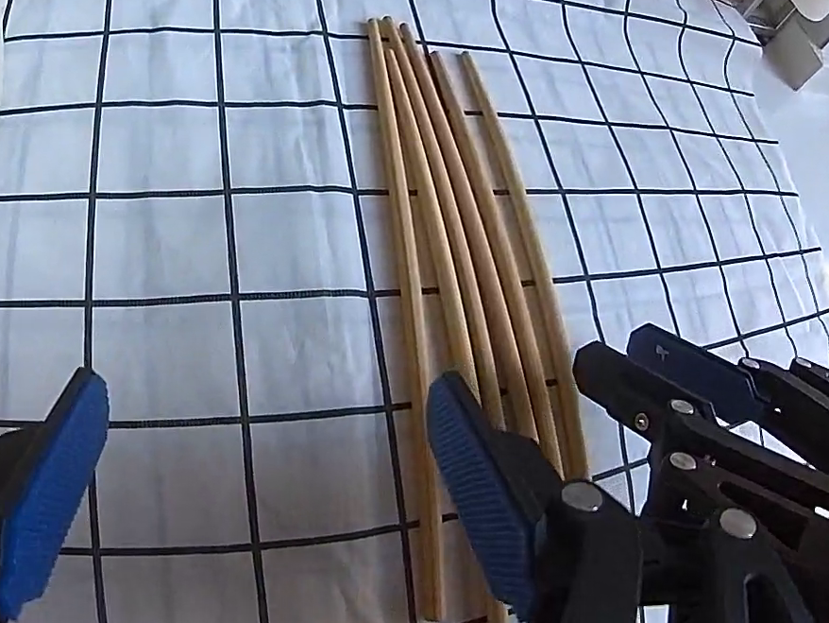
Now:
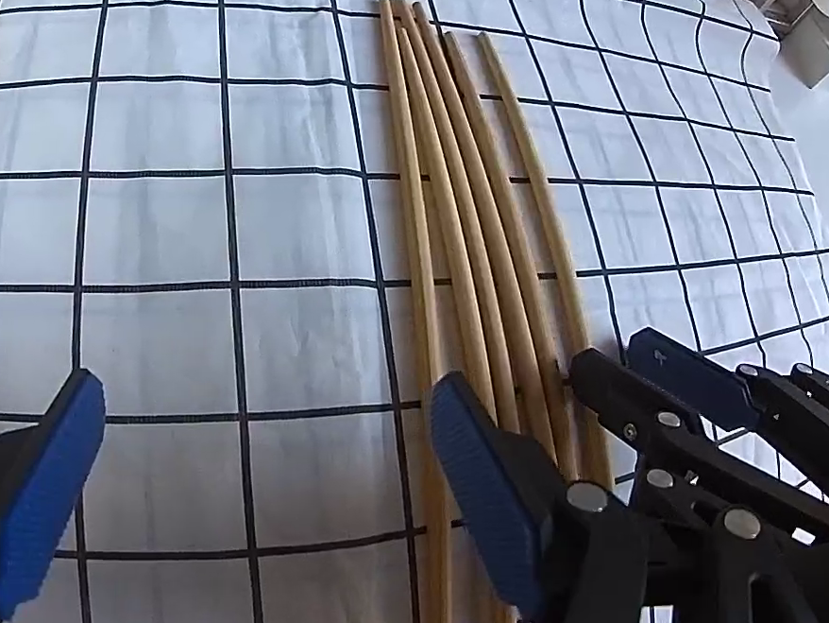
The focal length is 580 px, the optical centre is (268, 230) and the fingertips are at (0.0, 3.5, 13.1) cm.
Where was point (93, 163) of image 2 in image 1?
[99, 184]
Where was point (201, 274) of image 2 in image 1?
[203, 288]
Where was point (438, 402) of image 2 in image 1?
[434, 402]
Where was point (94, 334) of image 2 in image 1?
[104, 345]
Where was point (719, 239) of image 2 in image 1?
[700, 242]
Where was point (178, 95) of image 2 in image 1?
[178, 118]
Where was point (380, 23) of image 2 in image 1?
[369, 44]
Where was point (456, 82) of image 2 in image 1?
[442, 100]
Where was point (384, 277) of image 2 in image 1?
[375, 288]
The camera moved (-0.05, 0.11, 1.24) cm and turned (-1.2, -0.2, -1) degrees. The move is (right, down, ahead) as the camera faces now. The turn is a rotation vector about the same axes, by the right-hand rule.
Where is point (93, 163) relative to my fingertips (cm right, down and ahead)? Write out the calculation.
Match in image 1: (99, 184)
Lens distortion: small
Without the rotation = (99, 184) rotated by (1.2, 0.2, 1) degrees = (102, 169)
Shift in x = 102 - 93 = 9 px, too small to triangulate
Estimated depth ~ 18.5 cm
Right of the camera ~ -5.8 cm
Down from the camera ~ -2.2 cm
From the fingertips = (right, down, depth) - fingertips = (-5.8, -2.2, 18.5) - (0.0, 3.5, 13.1) = (-5.8, -5.7, 5.4) cm
Between the fingers? no
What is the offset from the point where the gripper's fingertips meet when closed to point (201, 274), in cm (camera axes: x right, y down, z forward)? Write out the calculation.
Match in image 1: (203, 288)
Lens distortion: small
Without the rotation = (203, 288) rotated by (1.2, 0.2, 1) degrees = (204, 275)
Shift in x = 204 - 201 = 3 px, too small to triangulate
Estimated depth ~ 17.4 cm
Right of the camera = (x - centre x) * depth / focal length = (201 - 268) * 17.4 / 580 = -2.0 cm
Down from the camera = (y - centre y) * depth / focal length = (274 - 230) * 17.4 / 580 = 1.3 cm
From the fingertips = (right, down, depth) - fingertips = (-2.0, 1.3, 17.4) - (0.0, 3.5, 13.1) = (-2.0, -2.2, 4.3) cm
Between the fingers? no
